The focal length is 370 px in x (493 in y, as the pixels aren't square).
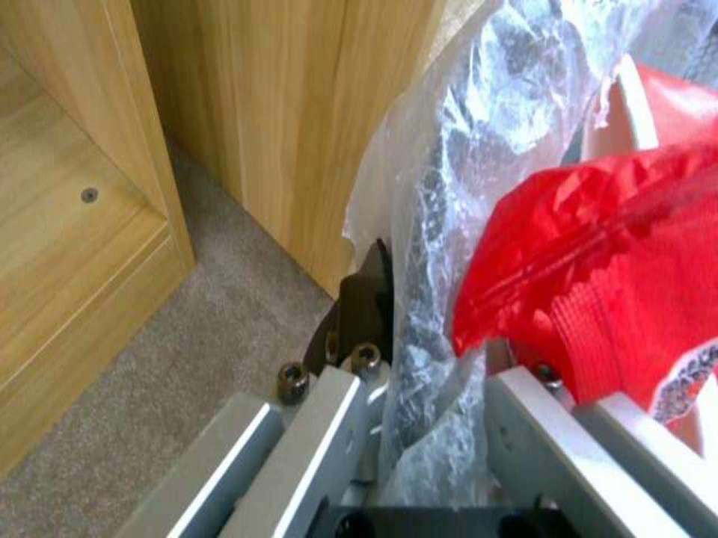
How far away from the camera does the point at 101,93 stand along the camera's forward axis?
289 mm

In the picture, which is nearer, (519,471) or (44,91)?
(519,471)

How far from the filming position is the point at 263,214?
46.3cm

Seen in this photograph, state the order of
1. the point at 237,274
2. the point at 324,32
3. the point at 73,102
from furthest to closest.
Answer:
the point at 237,274
the point at 73,102
the point at 324,32

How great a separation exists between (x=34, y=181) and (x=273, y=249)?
0.801ft

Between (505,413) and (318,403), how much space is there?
4.4 cm

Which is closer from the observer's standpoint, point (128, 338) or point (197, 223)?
point (128, 338)

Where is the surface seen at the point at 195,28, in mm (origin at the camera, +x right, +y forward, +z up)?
(-159, 356, 181)

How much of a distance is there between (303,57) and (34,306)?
278 mm

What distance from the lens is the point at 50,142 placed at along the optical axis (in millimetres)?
364

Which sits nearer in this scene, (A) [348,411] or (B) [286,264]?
(A) [348,411]

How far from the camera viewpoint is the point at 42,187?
0.346 metres

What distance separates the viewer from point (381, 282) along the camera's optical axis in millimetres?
125

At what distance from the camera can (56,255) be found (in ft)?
1.072

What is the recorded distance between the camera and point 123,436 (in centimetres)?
36.6

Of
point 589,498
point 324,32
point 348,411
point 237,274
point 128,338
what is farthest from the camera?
point 237,274

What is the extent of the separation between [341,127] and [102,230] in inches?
9.45

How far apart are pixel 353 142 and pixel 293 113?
2.56 inches

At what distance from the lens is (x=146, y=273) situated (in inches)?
14.51

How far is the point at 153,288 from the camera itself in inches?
15.42

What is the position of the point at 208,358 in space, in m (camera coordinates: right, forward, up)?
(-0.169, 0.412, -0.073)

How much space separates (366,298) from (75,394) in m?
0.385

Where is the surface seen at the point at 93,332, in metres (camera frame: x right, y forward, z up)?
(-0.250, 0.342, -0.043)
